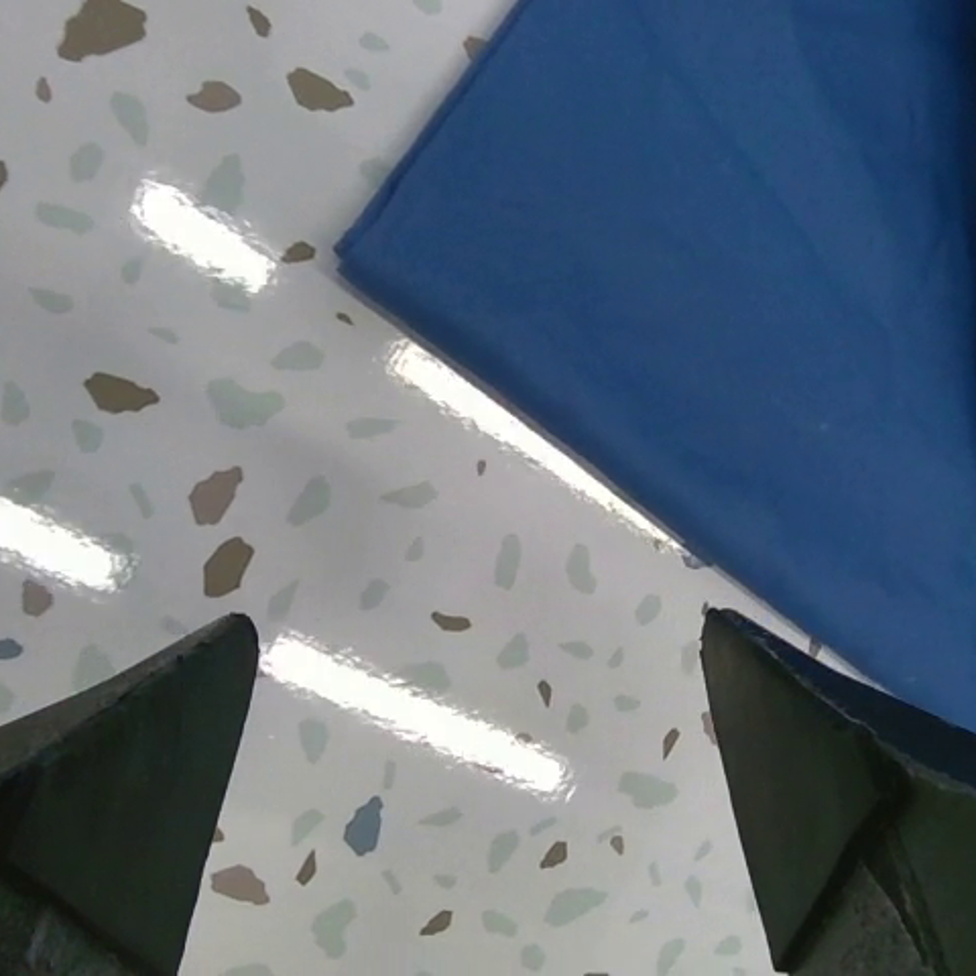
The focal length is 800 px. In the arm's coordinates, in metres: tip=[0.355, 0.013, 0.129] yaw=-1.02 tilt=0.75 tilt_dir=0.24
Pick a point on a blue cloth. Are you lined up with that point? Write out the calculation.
Blue cloth: at (716, 232)
Spot straight below the gripper: (394, 522)
Offset right in the picture ≈ 0.112 m
Offset up in the picture ≈ 0.099 m
Picture right, in the arm's axes = (cos(yaw), sin(yaw)) = (cos(-1.02), sin(-1.02)) = (0.523, -0.852)
Picture up, in the arm's axes = (-sin(yaw), cos(yaw)) = (0.852, 0.523)
Move = offset right × picture right + offset up × picture up = 0.112 × (0.523, -0.852) + 0.099 × (0.852, 0.523) = (0.143, -0.044) m
New position = tip + move = (0.355, 0.013) + (0.143, -0.044) = (0.498, -0.031) m
Distance to move = √(0.143² + (-0.044)²) = 0.150 m
Lined up (within 0.02 m)? 0.150 ≥ 0.02, so no
